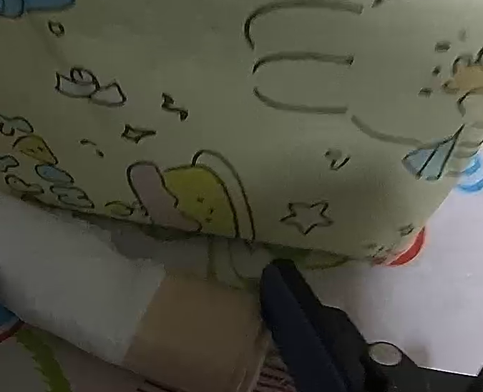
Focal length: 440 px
Q: How much farther from the camera is the surface at (245,182) than the surface at (366,110)?
A: 24 millimeters.
Q: How much farther from the camera is the surface at (155,290) than the surface at (218,141)?
A: 21 millimeters.
Q: How much farther from the camera is the surface at (372,321) than the surface at (89,333)?
A: 21 millimeters.
Q: how far apart the white roll at pixel (80,287) and the surface at (278,389)
A: 62 millimeters.
Q: how far is the surface at (218,141) from the surface at (245,182) in real life
A: 16 millimeters.
Q: Please tell me the depth of the white roll at pixel (80,287) as seen from the camera.
A: 111 millimeters.
Q: How much distance separates the camera from the surface at (278,389)?
A: 115 millimeters.
Q: Estimate how far the surface at (155,290) lies from the surface at (366,110) in the physical scene.
A: 69 millimeters.
